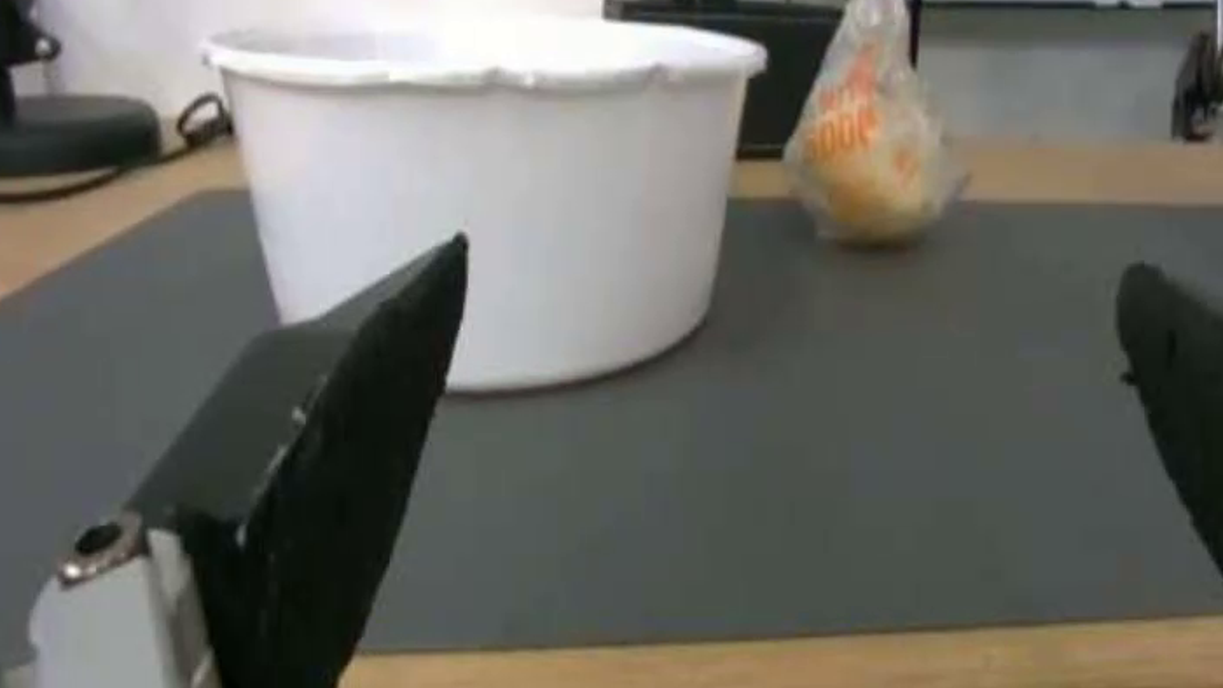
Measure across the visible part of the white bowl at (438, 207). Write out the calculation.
Physical size ~ 17.6 cm
Edges: (256, 216), (727, 193)
Size in the image = sqrt((727 - 256)**2 + (216 - 193)**2) = 472 px
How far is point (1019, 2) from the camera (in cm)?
291.1
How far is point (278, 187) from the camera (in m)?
0.291
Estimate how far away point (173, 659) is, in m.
0.065
